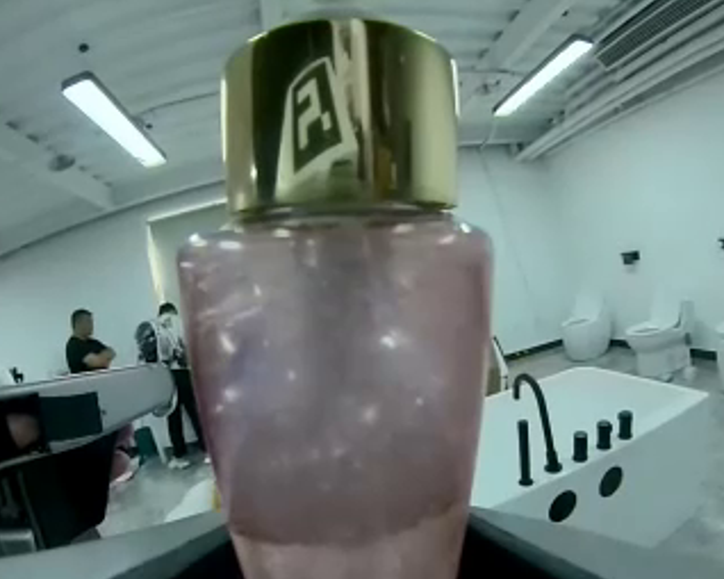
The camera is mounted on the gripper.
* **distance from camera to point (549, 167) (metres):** 3.920
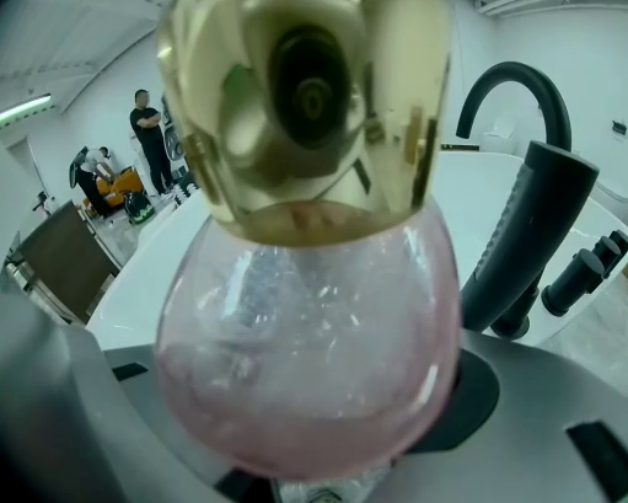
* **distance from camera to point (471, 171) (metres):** 0.571
